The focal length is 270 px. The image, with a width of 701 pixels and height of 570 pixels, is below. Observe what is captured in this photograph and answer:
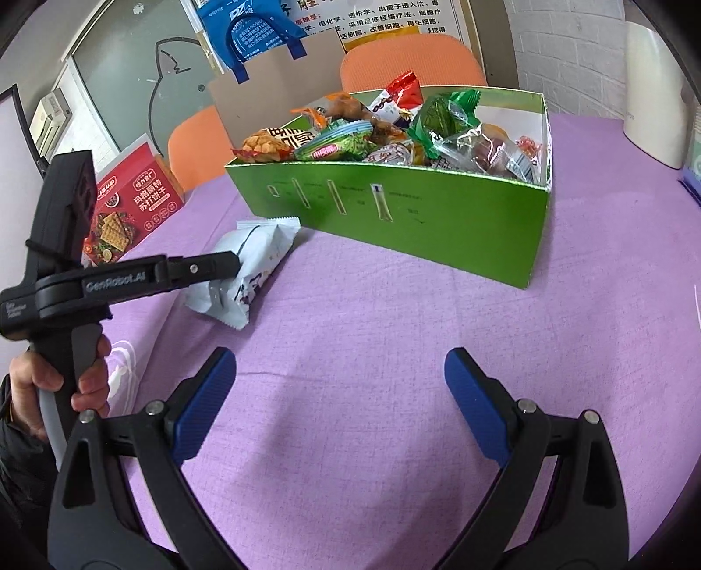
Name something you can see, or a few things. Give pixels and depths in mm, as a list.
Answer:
- green box (416, 219): 148 mm

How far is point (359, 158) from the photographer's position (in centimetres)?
16.4

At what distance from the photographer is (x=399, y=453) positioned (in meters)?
0.101

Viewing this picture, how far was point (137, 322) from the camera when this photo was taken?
23.7 centimetres

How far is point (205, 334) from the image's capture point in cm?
19.1

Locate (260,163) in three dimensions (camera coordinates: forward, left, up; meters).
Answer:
(0.203, 0.064, 0.093)

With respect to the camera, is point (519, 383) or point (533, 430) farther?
point (519, 383)

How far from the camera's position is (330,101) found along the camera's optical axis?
0.184 meters

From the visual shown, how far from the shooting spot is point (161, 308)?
0.236 m

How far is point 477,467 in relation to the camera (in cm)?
8.3

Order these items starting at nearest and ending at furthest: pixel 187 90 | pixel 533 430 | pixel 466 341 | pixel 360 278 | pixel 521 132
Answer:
pixel 533 430 < pixel 466 341 < pixel 360 278 < pixel 521 132 < pixel 187 90

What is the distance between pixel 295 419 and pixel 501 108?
33.3 cm

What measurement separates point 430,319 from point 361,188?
86 millimetres

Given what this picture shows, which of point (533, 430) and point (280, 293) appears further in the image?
point (280, 293)

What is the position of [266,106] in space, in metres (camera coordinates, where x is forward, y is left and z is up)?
(0.647, 0.209, 0.488)

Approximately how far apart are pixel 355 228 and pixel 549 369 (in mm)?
155

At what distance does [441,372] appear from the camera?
12.0 centimetres

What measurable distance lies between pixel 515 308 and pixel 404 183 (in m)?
0.093
